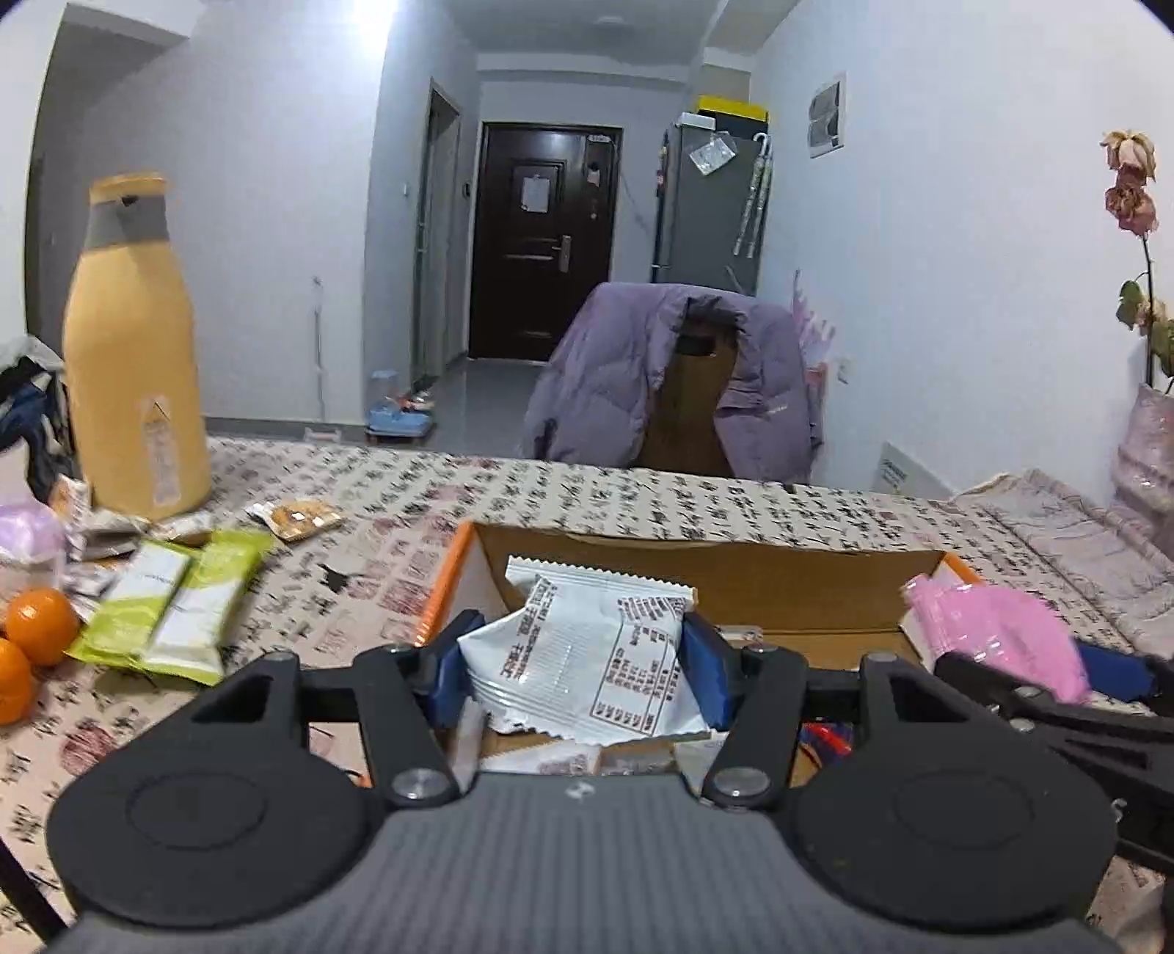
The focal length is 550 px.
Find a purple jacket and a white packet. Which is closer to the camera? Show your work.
Purple jacket: pixel (588, 405), depth ≈ 109.2 cm
White packet: pixel (585, 664), depth ≈ 12.3 cm
Depths: 12.3 < 109.2
Closer to the camera: white packet
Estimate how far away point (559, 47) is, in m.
3.164
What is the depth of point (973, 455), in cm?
101.9
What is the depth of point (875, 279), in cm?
148.3
